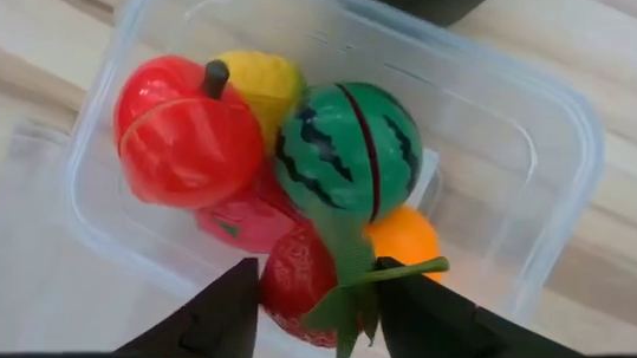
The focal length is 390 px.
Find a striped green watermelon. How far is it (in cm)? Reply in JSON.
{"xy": [349, 156], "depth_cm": 14.0}
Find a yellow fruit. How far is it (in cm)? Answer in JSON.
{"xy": [267, 78], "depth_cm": 18.1}
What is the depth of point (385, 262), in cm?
10.3
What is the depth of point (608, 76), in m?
0.202
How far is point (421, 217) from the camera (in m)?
0.174
